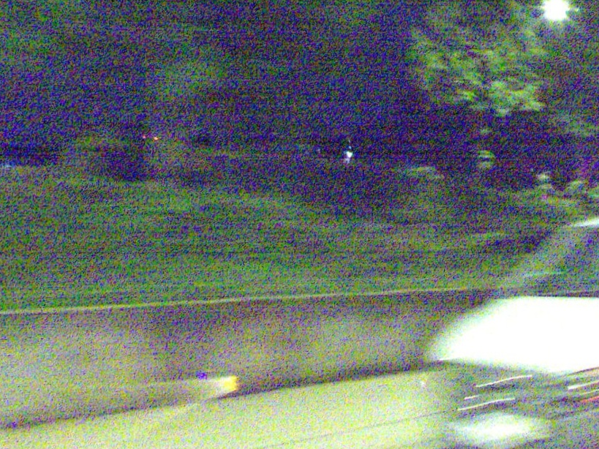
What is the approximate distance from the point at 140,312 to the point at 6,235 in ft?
6.19

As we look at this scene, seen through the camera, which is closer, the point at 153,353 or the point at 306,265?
the point at 153,353

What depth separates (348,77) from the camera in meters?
10.8

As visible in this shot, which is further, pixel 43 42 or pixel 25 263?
pixel 43 42

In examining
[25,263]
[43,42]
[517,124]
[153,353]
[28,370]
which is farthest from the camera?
[517,124]

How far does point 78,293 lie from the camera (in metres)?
6.94

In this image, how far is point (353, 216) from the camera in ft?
34.2

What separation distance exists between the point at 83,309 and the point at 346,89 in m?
5.69

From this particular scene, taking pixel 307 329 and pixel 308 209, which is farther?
pixel 308 209

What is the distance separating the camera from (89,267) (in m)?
7.62

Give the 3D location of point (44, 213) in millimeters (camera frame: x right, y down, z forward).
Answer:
(-2709, -106, 8651)

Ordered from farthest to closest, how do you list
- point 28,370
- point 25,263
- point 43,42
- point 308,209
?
point 308,209 → point 43,42 → point 25,263 → point 28,370

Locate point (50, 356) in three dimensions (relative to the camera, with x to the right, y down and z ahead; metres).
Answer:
(-2.03, 1.07, 6.60)

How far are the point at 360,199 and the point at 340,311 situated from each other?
175 inches

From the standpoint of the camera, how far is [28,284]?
705cm

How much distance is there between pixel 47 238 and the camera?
317 inches

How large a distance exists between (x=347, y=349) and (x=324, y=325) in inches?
16.2

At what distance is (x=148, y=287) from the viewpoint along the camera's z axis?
7.29 metres

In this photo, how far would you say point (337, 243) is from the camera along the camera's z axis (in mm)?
9616

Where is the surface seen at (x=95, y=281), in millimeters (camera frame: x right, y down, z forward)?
(-1833, 509, 7238)

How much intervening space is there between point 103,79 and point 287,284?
5.13 meters

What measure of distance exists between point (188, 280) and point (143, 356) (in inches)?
39.3

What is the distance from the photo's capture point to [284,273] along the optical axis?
8257 mm
